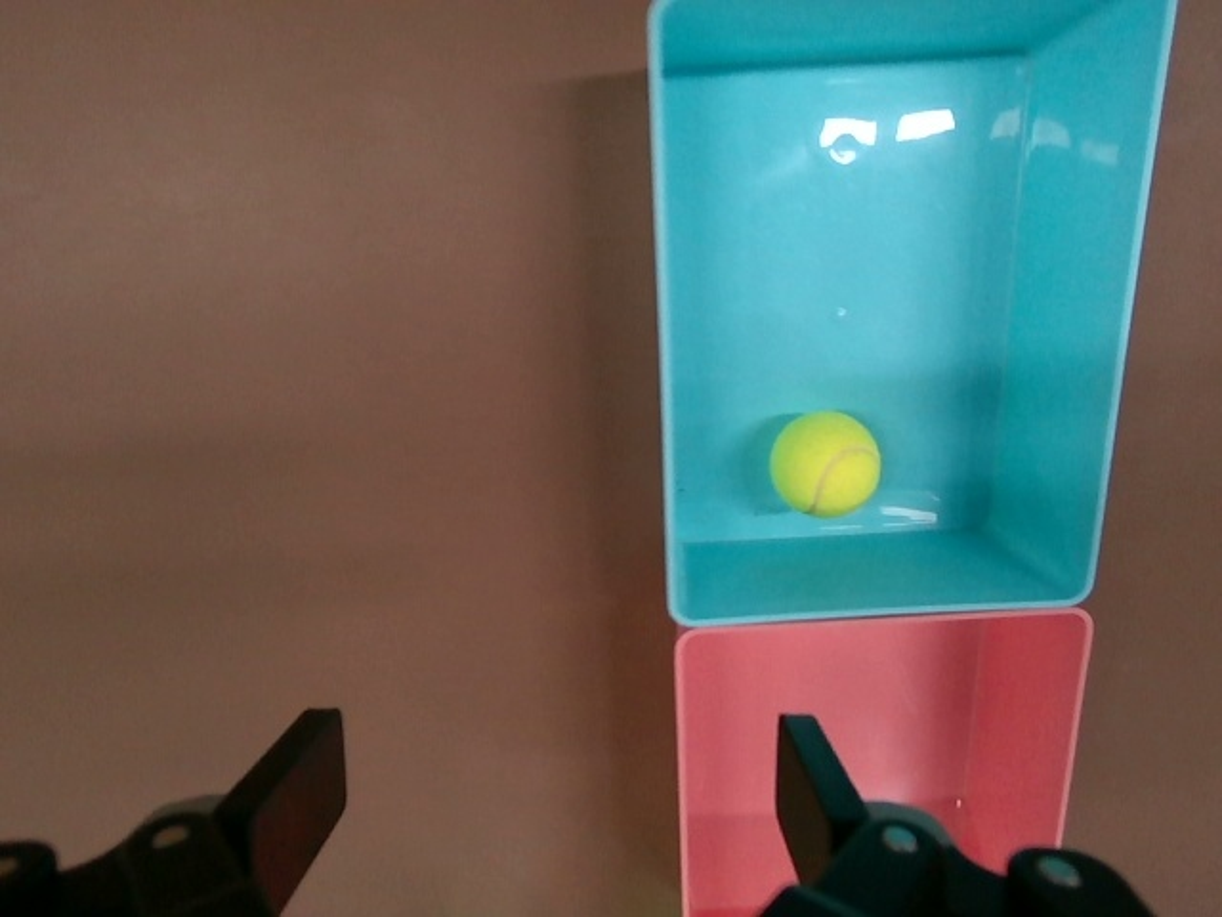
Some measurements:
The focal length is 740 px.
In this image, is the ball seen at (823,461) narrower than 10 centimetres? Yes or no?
Yes
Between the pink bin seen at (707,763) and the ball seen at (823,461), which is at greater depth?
The pink bin
